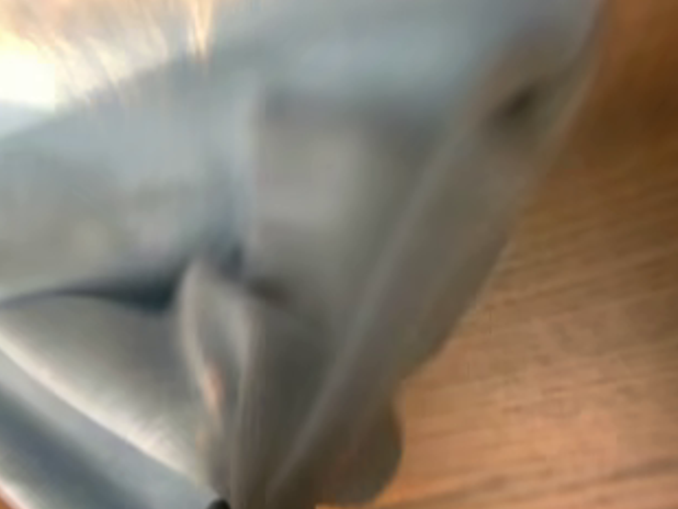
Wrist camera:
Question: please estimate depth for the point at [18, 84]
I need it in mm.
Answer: 193

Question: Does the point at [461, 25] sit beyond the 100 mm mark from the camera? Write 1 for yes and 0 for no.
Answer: 1

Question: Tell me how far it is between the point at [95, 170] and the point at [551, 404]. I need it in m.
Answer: 0.139

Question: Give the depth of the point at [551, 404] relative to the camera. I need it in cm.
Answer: 18.9

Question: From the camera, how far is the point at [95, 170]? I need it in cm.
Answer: 19.7

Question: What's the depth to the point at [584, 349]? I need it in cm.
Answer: 18.1

